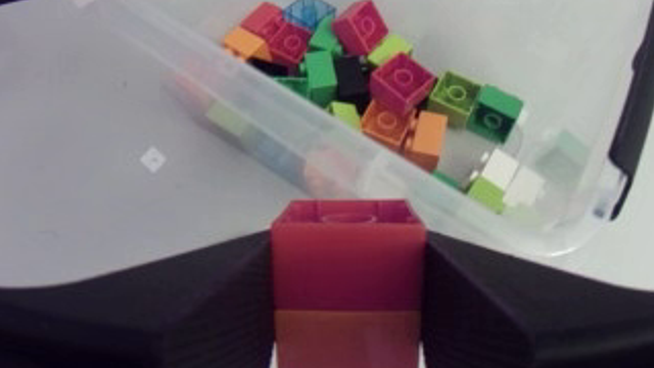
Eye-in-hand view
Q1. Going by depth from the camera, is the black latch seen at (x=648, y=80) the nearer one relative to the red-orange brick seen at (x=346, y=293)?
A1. no

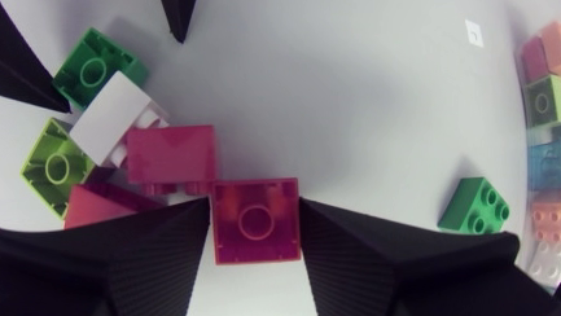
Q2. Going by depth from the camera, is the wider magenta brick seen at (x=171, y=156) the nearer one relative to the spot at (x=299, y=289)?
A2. yes

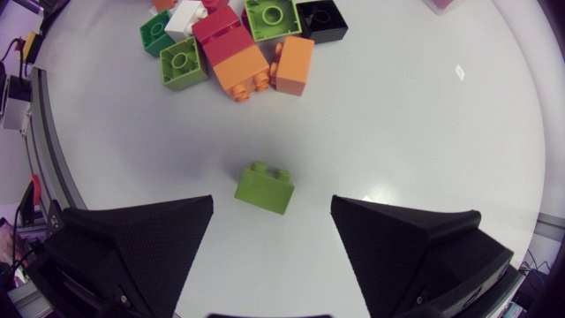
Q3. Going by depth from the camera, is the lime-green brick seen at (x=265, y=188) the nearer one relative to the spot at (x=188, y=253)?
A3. no

